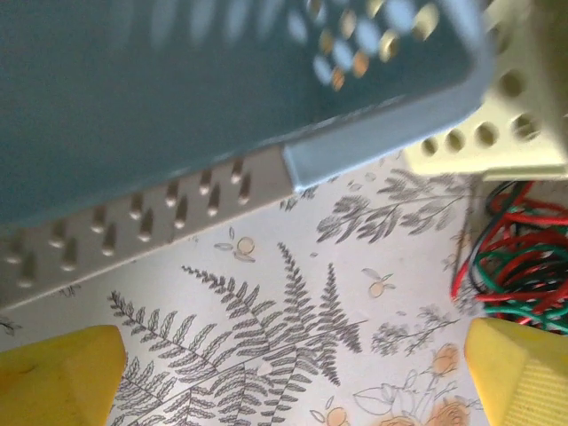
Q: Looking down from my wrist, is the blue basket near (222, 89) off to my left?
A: Yes.
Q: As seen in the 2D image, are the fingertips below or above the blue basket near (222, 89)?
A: Below.
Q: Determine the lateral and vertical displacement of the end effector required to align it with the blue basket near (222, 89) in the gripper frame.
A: Left: 1.2 inches, up: 2.2 inches.
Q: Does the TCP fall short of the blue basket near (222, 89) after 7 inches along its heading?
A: No.
